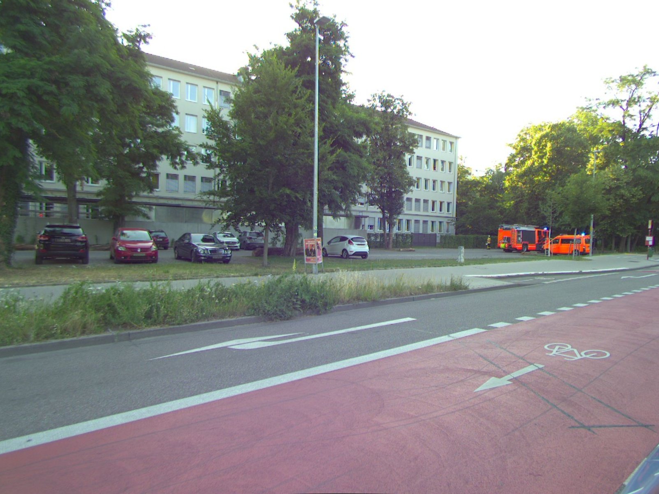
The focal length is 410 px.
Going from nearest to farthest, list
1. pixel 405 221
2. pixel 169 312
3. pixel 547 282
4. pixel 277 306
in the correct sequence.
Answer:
pixel 169 312 < pixel 277 306 < pixel 547 282 < pixel 405 221

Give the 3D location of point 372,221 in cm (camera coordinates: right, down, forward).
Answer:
(620, -357, 5842)

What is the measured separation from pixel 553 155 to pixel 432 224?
63.7 ft

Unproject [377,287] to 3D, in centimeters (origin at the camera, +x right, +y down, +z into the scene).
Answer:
(119, 96, 1012)

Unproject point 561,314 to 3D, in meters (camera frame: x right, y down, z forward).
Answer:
(4.84, 1.36, 8.38)

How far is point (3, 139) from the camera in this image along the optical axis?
42.4 ft

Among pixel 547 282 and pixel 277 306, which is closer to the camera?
pixel 277 306

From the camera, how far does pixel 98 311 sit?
6.82 meters

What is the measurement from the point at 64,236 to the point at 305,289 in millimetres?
12826

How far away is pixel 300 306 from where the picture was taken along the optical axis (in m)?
8.51

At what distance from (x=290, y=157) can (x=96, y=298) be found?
33.6 feet

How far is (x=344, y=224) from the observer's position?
147 ft

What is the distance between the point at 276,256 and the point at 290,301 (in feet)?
55.1

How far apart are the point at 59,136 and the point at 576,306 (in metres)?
14.6

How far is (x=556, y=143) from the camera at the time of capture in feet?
178

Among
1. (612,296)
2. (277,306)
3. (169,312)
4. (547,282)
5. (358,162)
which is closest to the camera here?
(169,312)

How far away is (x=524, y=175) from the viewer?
59117 millimetres

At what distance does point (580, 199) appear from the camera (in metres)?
29.1

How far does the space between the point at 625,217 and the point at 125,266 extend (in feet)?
171

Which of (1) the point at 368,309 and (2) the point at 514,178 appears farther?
(2) the point at 514,178

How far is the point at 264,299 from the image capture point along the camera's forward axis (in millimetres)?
8118

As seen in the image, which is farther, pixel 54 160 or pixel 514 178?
pixel 514 178

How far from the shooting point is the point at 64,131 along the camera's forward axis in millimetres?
13056
